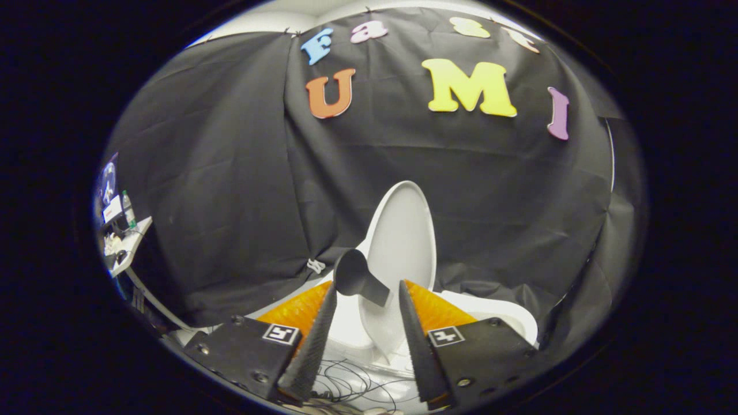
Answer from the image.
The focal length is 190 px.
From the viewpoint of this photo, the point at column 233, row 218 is 0.83 metres away.
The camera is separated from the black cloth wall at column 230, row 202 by 0.80 metres.
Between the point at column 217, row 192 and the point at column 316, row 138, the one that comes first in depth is the point at column 217, row 192.
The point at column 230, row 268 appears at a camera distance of 0.83 metres.
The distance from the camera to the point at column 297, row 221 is 1.25 metres.
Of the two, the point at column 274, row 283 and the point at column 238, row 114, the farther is the point at column 274, row 283.
